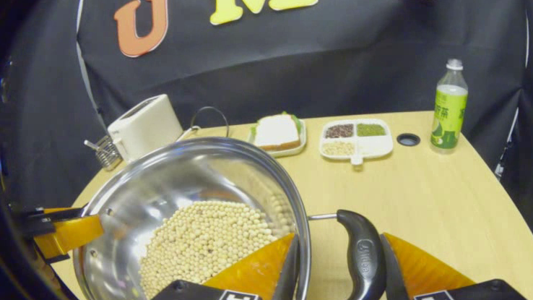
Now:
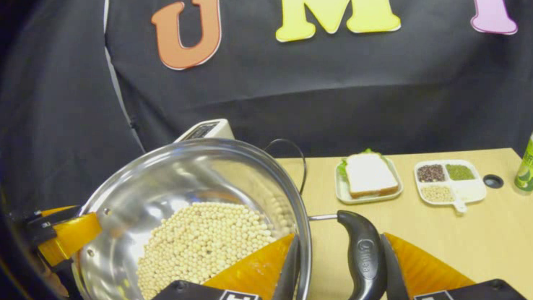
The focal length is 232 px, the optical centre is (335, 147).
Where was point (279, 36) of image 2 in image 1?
[213, 20]
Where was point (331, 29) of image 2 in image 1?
[256, 9]
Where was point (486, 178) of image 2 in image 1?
[401, 136]
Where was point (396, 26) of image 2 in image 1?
[314, 0]
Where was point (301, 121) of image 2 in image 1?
[233, 93]
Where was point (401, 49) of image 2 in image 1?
[319, 20]
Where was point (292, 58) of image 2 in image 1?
[224, 37]
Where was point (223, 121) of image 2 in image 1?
[162, 96]
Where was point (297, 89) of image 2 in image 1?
[228, 64]
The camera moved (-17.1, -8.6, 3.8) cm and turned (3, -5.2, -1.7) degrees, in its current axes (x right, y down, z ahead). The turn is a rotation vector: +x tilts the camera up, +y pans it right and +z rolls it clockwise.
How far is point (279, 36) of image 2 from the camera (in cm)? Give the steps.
In image 1: (213, 20)
Lens distortion: too large to triangulate
Depth by eye ≈ 60.6 cm
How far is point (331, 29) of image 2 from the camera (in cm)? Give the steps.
In image 1: (256, 9)
Lens distortion: too large to triangulate
Depth by eye ≈ 59.5 cm
